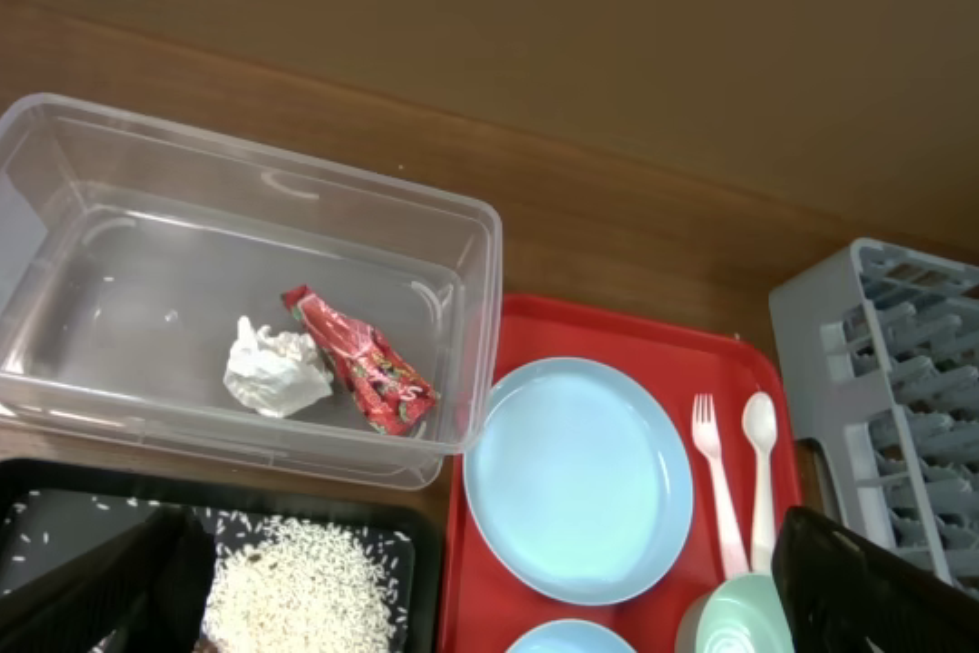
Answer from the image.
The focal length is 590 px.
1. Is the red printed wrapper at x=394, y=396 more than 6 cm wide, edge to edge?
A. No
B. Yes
A
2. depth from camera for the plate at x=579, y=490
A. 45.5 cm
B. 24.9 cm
A
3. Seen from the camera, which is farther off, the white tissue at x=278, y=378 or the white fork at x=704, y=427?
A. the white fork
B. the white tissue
A
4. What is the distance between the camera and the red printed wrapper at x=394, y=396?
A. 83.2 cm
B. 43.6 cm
B
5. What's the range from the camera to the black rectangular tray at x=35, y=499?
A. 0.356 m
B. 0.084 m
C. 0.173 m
A
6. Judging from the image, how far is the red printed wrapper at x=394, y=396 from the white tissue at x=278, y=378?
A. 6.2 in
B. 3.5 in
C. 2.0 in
B
